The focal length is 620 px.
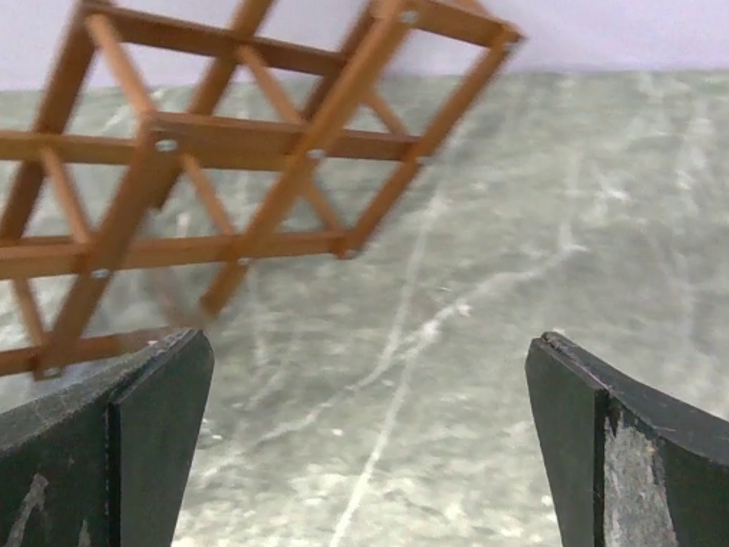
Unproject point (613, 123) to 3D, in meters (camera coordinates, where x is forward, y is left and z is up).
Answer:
(0.569, -0.233, 0.140)

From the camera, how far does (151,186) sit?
1.167ft

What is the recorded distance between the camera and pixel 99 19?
0.377m

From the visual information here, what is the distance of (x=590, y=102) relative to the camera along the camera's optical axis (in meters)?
0.582

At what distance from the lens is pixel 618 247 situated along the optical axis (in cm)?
51.5

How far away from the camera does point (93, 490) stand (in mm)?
96

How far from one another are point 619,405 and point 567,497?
0.032 meters

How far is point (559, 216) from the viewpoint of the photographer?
21.06 inches

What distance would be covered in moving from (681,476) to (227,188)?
1.846ft

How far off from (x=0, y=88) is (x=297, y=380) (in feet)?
1.618

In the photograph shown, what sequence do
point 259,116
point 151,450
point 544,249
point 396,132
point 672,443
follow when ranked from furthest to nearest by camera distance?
point 259,116 > point 544,249 > point 396,132 > point 151,450 > point 672,443

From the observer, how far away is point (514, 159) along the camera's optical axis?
1.859 feet

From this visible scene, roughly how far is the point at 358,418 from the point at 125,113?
40.9 centimetres

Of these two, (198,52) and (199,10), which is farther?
(199,10)

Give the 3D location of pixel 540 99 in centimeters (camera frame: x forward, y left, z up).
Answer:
(59.2, -17.1, 16.8)

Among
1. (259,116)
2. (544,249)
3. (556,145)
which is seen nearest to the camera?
(544,249)

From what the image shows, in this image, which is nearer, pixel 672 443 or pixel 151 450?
pixel 672 443

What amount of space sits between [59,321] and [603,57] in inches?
20.59

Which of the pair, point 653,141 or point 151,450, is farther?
point 653,141

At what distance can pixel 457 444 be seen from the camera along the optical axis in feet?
1.524

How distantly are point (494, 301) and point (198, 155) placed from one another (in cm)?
27.0

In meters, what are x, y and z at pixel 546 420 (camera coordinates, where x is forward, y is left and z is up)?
(0.129, -0.038, -0.031)

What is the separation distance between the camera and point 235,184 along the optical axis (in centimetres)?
59.7
